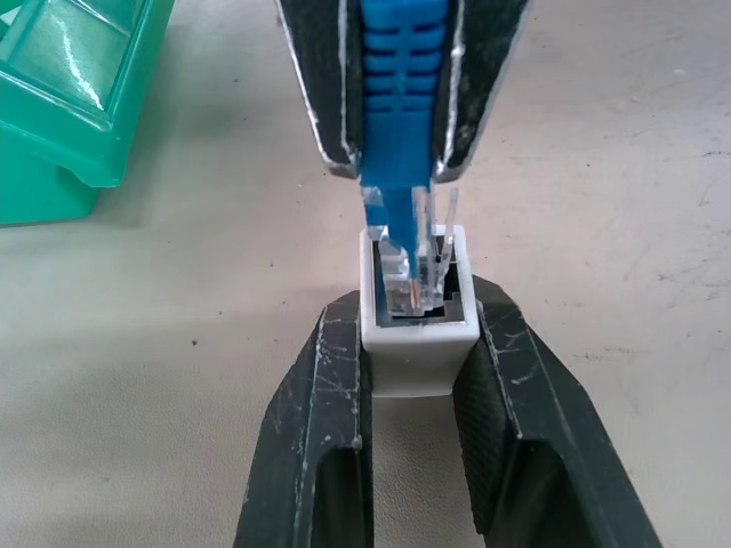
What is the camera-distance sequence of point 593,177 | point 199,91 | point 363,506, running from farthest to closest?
point 199,91, point 593,177, point 363,506

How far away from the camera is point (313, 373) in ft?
0.220

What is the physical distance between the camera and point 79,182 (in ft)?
0.415

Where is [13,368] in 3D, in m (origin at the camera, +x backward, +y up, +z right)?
(-0.113, -0.024, -0.090)

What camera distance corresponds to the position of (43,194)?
124mm

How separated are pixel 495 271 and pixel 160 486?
0.089 m

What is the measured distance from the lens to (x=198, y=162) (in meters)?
0.139

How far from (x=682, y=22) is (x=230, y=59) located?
0.153m

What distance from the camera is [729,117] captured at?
0.123 m

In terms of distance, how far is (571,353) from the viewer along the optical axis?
9.7cm

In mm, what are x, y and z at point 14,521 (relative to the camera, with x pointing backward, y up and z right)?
(-94, -53, -75)

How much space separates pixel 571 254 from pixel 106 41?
140 millimetres

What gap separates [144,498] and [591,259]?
0.114 m

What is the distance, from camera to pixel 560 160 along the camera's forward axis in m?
0.123

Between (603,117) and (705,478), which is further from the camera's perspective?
(603,117)

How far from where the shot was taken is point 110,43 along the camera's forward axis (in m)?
0.127

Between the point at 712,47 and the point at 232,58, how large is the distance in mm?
158

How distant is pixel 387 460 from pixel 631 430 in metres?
0.048

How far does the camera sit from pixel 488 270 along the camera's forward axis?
110 millimetres

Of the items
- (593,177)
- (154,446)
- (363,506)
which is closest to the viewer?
(363,506)

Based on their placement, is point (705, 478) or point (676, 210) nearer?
point (705, 478)

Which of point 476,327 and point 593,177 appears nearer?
point 476,327

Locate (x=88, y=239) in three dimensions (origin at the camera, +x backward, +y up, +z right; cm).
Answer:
(-13.0, 1.1, -8.1)
